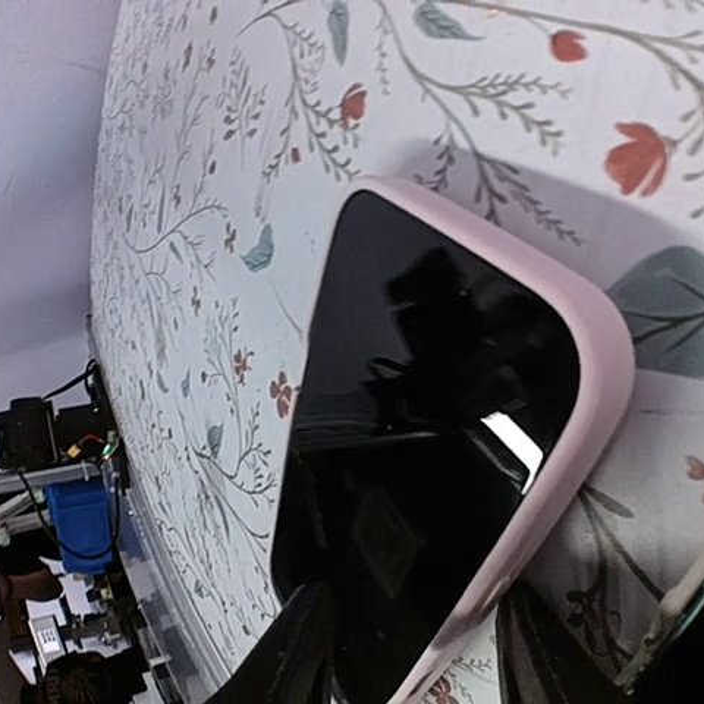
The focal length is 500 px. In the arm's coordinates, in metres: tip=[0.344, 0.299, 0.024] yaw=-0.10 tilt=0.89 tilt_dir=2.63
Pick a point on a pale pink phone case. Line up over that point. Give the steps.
Pale pink phone case: pixel (581, 426)
Going straight down, the gripper lands at: (419, 601)
Error right in the picture ≈ 0.035 m
Error up in the picture ≈ 0.046 m
Picture right, in the arm's axes = (cos(yaw), sin(yaw)) = (cos(-0.10), sin(-0.10)) = (0.995, -0.100)
Picture up, in the arm's axes = (-sin(yaw), cos(yaw)) = (0.100, 0.995)
Move = error right * picture right + error up * picture up = 0.035 * (0.995, -0.100) + 0.046 * (0.100, 0.995) = (0.039, 0.042) m
New position = tip + move = (0.344, 0.299) + (0.039, 0.042) = (0.383, 0.341) m
Length of the move = sqrt(0.039^2 + 0.042^2) = 0.057 m
Already lined up (within 0.02 m)? 0.057 >= 0.02, so no
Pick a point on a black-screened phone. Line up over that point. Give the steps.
Black-screened phone: pixel (405, 442)
Going straight down, the gripper lands at: (419, 601)
Error right in the picture ≈ -0.002 m
Error up in the picture ≈ 0.035 m
Picture right, in the arm's axes = (cos(yaw), sin(yaw)) = (cos(-0.10), sin(-0.10)) = (0.995, -0.100)
Picture up, in the arm's axes = (-sin(yaw), cos(yaw)) = (0.100, 0.995)
Move = error right * picture right + error up * picture up = -0.002 * (0.995, -0.100) + 0.035 * (0.100, 0.995) = (0.002, 0.035) m
New position = tip + move = (0.344, 0.299) + (0.002, 0.035) = (0.346, 0.334) m
Length of the move = sqrt(0.002^2 + 0.035^2) = 0.035 m
Already lined up (within 0.02 m)? 0.035 >= 0.02, so no
